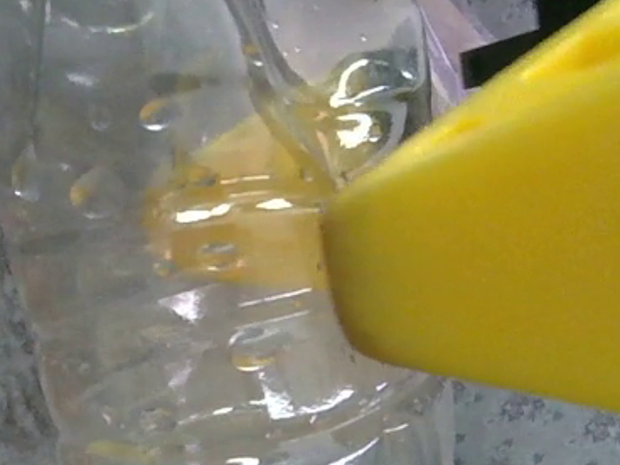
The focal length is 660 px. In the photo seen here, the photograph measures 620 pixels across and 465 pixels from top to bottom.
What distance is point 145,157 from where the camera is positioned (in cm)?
7.1

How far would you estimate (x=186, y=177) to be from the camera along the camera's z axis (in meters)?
0.071

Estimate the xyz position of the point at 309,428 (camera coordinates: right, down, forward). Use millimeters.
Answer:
(0, 21, 70)

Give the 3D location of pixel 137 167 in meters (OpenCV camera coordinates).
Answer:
(-0.019, -0.007, 0.071)

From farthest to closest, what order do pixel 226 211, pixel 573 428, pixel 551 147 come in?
pixel 573 428 → pixel 226 211 → pixel 551 147

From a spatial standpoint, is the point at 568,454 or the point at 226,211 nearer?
the point at 226,211

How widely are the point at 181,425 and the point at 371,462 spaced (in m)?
0.022

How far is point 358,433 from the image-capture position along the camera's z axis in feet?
0.240

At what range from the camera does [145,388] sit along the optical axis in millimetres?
69

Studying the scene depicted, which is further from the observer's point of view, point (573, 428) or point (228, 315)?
point (573, 428)

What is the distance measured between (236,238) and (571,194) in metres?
0.034

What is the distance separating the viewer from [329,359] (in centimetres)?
7.1

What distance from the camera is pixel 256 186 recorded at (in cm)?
7.2

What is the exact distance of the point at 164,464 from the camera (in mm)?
68

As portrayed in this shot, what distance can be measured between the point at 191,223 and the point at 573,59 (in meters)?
0.040

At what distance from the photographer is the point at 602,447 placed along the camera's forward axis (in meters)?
0.696

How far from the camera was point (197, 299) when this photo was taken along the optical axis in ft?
0.226

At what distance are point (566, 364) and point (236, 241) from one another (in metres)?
0.034

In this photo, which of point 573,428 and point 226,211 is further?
point 573,428

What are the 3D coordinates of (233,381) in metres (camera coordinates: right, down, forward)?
(-0.008, 0.016, 0.068)

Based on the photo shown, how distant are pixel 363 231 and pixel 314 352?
0.018 meters

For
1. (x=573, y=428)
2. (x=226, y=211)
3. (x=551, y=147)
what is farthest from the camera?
(x=573, y=428)
